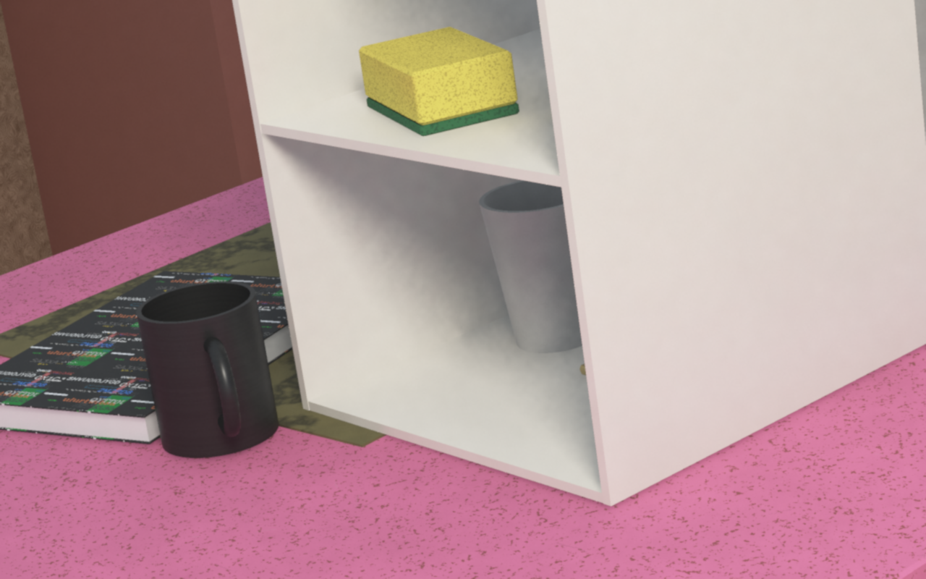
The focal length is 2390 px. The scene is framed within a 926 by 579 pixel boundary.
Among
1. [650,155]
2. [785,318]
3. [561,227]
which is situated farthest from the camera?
[561,227]

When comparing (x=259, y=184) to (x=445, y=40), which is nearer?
(x=445, y=40)

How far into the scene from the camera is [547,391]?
55.28 inches

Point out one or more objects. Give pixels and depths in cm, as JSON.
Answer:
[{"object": "cup", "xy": [534, 264], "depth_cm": 144.0}, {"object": "mug", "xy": [207, 369], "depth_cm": 137.9}]

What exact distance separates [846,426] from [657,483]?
0.383ft

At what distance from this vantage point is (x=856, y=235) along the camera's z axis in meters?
1.35

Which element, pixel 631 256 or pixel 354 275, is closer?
pixel 631 256

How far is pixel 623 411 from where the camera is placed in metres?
1.25

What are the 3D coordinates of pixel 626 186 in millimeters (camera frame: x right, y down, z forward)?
(84, -53, 1223)

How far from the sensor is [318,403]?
1439mm

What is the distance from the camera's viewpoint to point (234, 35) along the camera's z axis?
10.233 feet

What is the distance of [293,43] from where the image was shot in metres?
1.40

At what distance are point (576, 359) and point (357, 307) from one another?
5.41 inches

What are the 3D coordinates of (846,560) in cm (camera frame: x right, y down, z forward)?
(18.6, 13.1, 115.8)

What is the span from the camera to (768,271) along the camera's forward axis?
1.31 meters

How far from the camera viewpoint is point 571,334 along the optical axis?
1.46 meters

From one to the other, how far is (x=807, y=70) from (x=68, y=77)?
2.22m

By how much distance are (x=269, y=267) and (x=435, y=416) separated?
37.1 cm
